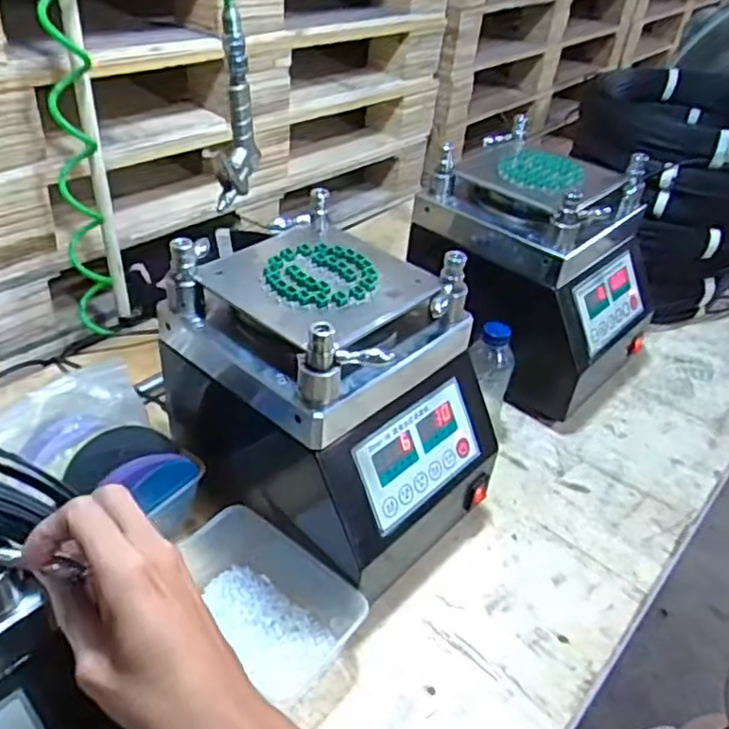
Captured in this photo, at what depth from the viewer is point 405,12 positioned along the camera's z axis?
1.293m

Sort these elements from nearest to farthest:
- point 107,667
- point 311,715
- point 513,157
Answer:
point 107,667 → point 311,715 → point 513,157

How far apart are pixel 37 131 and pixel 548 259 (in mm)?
663

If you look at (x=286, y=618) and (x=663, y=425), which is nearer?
(x=286, y=618)

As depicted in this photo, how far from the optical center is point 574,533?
0.769 meters

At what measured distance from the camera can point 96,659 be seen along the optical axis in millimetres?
326

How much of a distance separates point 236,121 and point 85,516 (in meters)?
0.472

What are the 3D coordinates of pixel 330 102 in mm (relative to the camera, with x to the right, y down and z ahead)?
(-63, -486, 1257)

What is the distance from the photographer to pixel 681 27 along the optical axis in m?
2.169

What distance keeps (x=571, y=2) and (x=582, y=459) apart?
1362 mm

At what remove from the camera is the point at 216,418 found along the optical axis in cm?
71.1

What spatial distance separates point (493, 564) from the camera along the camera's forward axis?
2.380ft

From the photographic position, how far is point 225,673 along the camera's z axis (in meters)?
0.334

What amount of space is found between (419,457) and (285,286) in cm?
20.2

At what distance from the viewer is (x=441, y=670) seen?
0.621 meters

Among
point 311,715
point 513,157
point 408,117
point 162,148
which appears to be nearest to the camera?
point 311,715

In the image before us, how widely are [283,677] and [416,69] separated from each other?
47.68 inches

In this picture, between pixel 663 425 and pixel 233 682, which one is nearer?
pixel 233 682

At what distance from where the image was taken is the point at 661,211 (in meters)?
0.966

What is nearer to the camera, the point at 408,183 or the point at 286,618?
the point at 286,618

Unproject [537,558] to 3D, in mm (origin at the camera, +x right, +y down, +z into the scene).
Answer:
(187, 210, 733)

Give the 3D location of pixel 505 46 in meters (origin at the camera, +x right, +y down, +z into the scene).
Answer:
(0.364, -0.822, 1.760)

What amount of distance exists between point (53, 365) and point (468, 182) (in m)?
0.610
